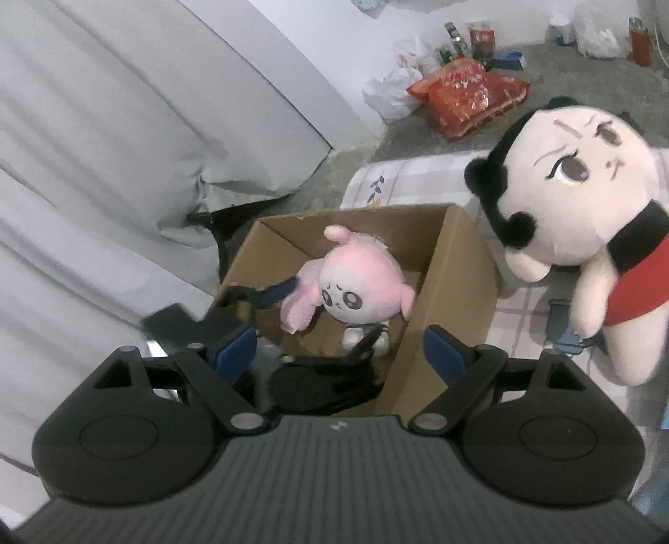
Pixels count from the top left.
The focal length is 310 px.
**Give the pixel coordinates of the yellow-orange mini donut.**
No yellow-orange mini donut visible

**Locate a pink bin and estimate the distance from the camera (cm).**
Not in frame

**Looking at this photo, what's the depth of the orange snack bag in cm? Digits only.**
99.3

**Give me the depth of the grey curtain at [105, 168]. In cm, please. Digits only.**
107.4

